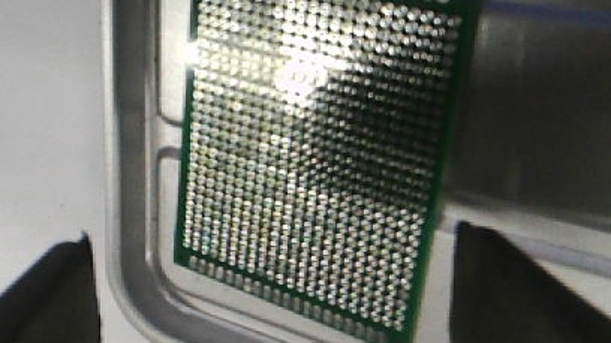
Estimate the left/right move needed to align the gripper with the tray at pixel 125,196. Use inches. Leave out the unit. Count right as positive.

-1.4

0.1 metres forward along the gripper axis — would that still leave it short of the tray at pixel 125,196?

no

